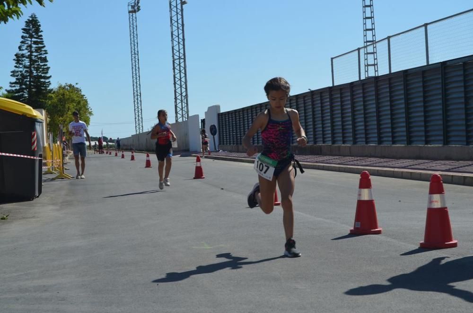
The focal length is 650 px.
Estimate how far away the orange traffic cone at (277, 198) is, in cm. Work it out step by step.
Edge pixels: (276, 188), (276, 206)
Actual size ≈ 28.3 cm
Size in pixels = 206 - 188 = 18 px
Depth = focal length × actual size / size in pixels = 650 × 28.3 / 18 = 1021.9 cm
